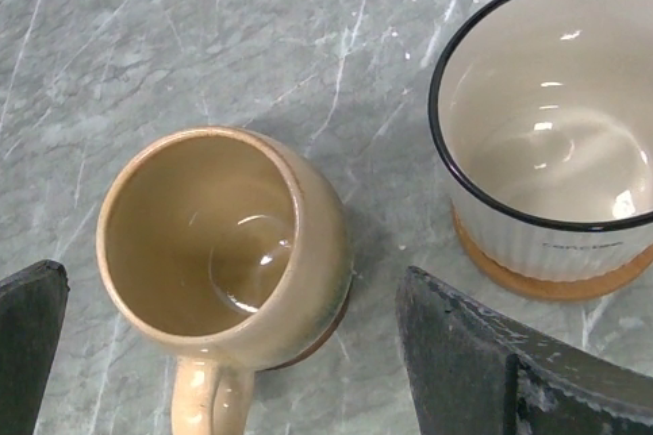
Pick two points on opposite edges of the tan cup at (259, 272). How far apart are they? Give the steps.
Actual size ≈ 8.8 cm
Endpoints: (137, 326), (346, 235)
Size in pixels = √((346 - 137)² + (326 - 235)²) = 228 px
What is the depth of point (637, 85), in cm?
21.2
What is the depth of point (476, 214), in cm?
19.6
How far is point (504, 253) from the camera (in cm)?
21.2
